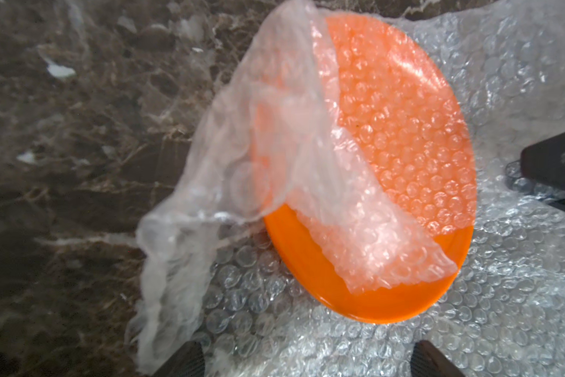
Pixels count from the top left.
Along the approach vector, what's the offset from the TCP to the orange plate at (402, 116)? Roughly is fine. 0.09 m
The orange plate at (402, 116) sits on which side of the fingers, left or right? right
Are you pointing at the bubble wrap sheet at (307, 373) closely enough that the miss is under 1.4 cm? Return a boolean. false
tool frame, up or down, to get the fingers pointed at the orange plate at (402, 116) up
